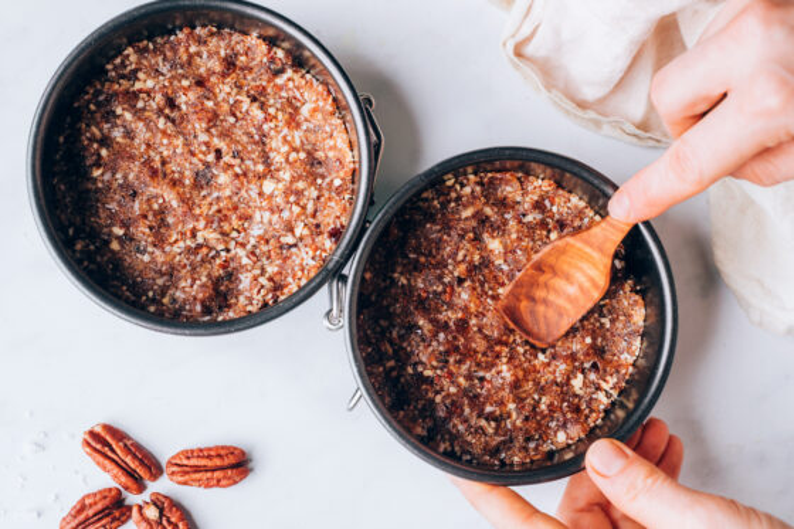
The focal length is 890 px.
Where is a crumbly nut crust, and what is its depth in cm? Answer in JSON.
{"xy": [204, 175], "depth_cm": 32.0}
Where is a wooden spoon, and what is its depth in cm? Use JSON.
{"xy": [563, 282], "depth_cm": 31.2}
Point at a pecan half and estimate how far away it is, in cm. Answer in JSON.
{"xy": [207, 467], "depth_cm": 34.4}
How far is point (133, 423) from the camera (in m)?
0.350
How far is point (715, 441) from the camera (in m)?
0.356
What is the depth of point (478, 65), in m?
0.347
